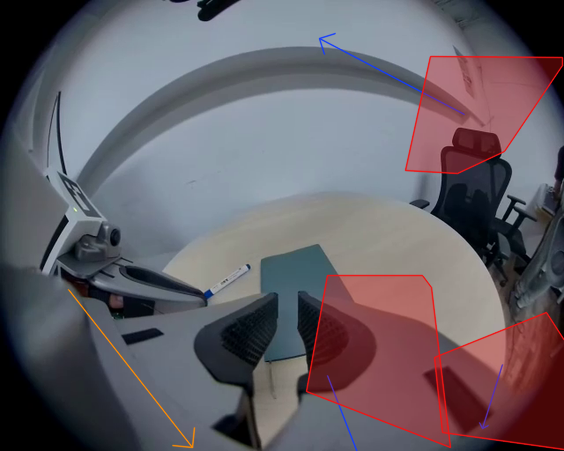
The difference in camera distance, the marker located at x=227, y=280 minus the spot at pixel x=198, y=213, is -18.7 inches.
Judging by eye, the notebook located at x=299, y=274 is 11.2 inches from the camera.
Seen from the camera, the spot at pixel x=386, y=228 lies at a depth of 14.0 inches.
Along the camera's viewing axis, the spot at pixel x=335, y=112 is 23.7 inches out.
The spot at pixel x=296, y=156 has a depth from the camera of 27.6 inches.
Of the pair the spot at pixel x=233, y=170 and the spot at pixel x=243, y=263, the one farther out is the spot at pixel x=233, y=170.
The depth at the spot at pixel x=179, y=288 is 4.9 inches.
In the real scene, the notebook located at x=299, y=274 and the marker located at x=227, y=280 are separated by 6.7 inches, point to point.
